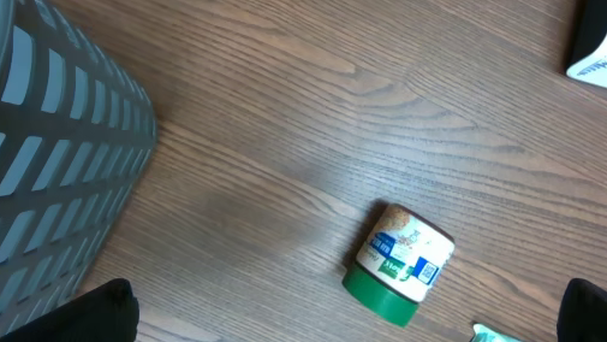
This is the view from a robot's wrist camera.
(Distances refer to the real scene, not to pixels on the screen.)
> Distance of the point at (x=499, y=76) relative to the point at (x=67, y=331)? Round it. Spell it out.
forty centimetres
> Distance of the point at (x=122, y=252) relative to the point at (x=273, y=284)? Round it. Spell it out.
fourteen centimetres
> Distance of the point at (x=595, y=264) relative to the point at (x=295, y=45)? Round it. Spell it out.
thirty-seven centimetres
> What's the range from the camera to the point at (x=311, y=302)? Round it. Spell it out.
thirty-seven centimetres
